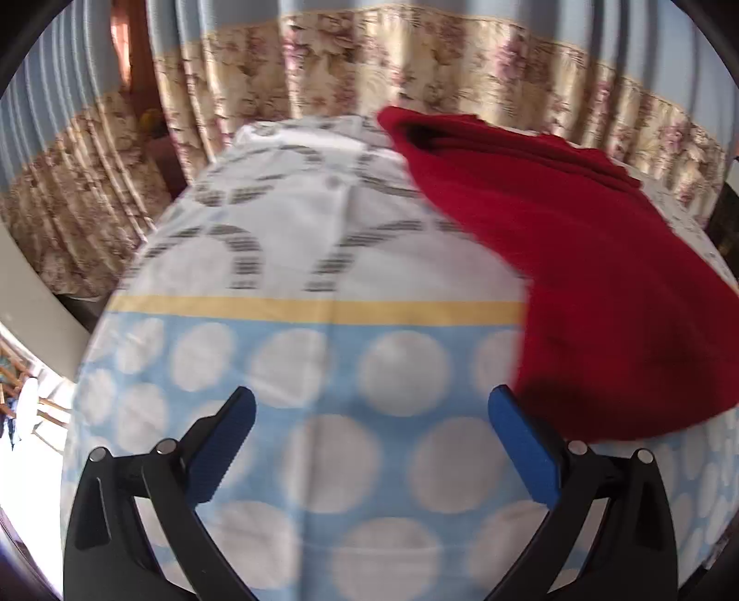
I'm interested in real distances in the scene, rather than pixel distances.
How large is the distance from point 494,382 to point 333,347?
91mm

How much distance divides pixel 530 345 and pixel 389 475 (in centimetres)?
9.9

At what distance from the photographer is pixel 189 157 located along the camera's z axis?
0.60m

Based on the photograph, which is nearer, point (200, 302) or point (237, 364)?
point (237, 364)

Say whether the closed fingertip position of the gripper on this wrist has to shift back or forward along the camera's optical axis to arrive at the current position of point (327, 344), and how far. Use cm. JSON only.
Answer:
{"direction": "forward", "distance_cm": 2.7}

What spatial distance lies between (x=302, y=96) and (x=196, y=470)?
723 millimetres

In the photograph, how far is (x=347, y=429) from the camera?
128 millimetres

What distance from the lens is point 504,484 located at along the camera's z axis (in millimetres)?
105

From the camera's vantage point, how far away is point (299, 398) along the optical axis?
0.14 metres

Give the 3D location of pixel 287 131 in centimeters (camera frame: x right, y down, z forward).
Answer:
(-12.3, -25.7, 35.6)

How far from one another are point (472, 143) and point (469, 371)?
268 mm

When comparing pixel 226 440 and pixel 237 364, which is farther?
pixel 237 364

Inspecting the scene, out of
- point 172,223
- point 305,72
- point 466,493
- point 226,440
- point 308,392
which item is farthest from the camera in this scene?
point 305,72

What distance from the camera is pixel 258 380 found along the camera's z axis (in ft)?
0.47

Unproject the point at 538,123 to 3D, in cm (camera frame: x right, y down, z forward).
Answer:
(47.5, -50.9, 57.5)

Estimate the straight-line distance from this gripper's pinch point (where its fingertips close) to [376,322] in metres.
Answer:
0.04

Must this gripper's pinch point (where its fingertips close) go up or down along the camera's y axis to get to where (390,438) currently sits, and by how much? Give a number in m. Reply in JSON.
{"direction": "down", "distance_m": 0.029}

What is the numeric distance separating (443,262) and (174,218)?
0.929 feet

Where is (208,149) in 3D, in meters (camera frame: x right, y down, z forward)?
(-0.444, -0.424, 0.605)

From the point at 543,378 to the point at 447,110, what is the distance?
72.9 cm

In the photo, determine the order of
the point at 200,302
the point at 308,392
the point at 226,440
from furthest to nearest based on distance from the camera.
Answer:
1. the point at 200,302
2. the point at 308,392
3. the point at 226,440

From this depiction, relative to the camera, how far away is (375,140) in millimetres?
347

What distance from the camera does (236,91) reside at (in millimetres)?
483

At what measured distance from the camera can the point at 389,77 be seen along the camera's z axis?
1.603 ft

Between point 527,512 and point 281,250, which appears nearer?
point 527,512

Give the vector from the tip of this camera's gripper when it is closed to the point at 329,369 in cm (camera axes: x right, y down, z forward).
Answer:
(-2.2, 0.0, 1.8)

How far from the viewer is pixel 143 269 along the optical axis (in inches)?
8.07
